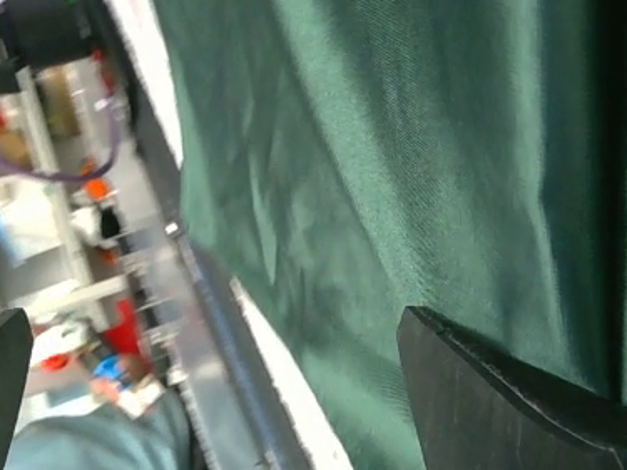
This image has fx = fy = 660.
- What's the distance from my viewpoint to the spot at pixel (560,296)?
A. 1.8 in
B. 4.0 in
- B
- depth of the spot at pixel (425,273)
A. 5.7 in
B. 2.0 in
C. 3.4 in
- A
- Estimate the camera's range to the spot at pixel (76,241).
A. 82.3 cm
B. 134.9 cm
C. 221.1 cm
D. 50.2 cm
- C
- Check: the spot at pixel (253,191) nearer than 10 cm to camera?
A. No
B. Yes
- A
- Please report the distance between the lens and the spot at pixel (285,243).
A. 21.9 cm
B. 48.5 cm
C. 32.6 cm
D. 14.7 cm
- A
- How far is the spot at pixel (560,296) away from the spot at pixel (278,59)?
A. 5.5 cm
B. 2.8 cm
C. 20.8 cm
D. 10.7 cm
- D
